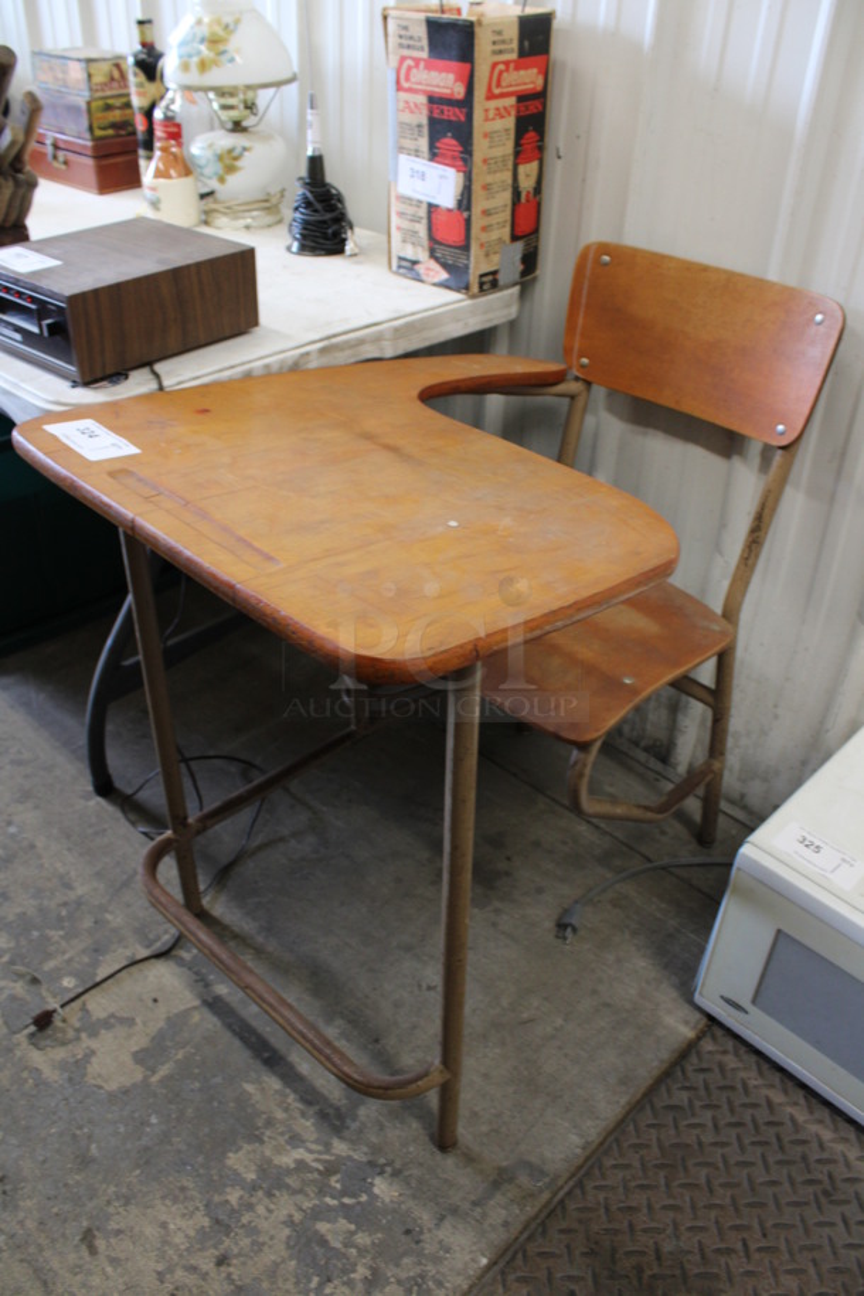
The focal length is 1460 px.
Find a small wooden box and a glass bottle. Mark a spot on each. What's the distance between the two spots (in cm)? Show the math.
Small wooden box: pixel (87, 162), depth ≈ 251.3 cm
Glass bottle: pixel (145, 89), depth ≈ 240.1 cm
Offset across the image ≈ 14.7 cm
Depth offset = 251.3 − 240.1 = 11.2 cm
Straight-line distance = √(offset across the image² + depth offset²) = √(14.7² + 11.2²) = 18.5 cm
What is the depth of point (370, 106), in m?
2.326
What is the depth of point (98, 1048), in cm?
190.7
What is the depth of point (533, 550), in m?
1.515
